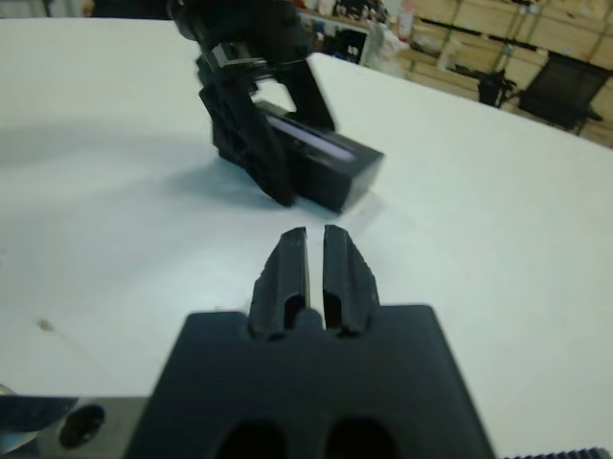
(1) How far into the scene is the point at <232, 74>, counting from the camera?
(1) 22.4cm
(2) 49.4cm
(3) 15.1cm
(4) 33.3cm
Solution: (3) 15.1cm
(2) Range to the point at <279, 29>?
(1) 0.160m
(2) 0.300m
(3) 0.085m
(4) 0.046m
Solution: (1) 0.160m
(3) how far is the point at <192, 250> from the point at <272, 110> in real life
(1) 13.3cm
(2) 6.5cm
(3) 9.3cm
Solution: (1) 13.3cm
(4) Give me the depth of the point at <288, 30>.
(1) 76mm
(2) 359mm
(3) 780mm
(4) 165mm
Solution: (4) 165mm
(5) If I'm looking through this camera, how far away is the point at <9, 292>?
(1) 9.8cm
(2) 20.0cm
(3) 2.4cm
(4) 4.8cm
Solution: (1) 9.8cm
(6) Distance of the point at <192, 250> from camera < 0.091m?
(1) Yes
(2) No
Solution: (2) No
